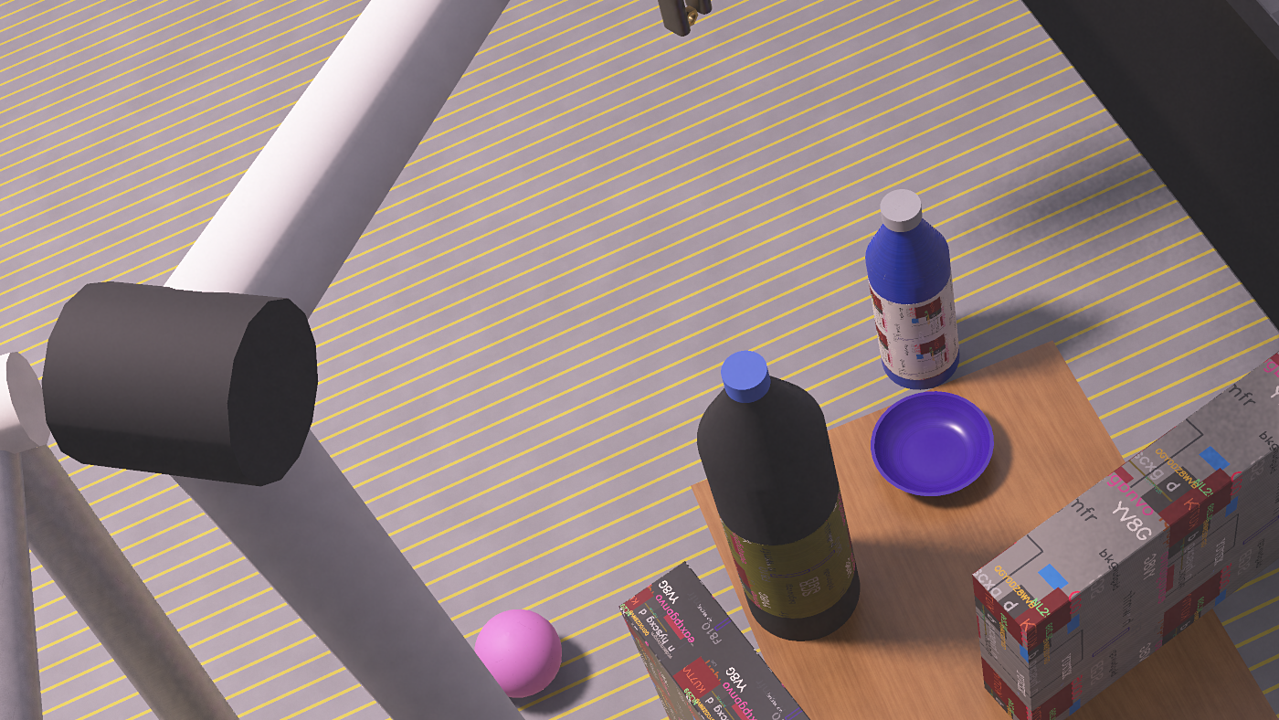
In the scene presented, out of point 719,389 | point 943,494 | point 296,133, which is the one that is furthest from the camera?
point 719,389

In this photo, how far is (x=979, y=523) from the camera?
148.7cm

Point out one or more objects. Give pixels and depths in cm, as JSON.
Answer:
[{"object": "ball", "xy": [520, 651], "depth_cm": 143.2}, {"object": "bottle", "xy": [779, 501], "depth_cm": 128.5}]

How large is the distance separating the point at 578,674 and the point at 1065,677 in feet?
1.229

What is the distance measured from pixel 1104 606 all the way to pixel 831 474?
201 millimetres

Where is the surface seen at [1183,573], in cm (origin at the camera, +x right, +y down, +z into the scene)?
(37.5, 14.7, 132.7)

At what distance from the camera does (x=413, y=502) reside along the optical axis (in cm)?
159.8

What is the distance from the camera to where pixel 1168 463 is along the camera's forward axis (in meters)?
1.279

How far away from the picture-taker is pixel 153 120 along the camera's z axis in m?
1.908

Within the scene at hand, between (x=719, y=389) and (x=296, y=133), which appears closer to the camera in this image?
(x=296, y=133)

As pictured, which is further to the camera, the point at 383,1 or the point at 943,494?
the point at 943,494

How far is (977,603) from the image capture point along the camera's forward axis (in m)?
1.292

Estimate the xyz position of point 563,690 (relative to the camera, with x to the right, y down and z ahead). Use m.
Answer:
(-0.059, 0.254, 1.477)

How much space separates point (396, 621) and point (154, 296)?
9.46 inches

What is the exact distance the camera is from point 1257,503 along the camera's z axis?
1.320m

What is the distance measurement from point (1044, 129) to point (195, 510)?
80.6cm

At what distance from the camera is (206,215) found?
1.823 m

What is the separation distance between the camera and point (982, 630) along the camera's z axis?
4.336 ft
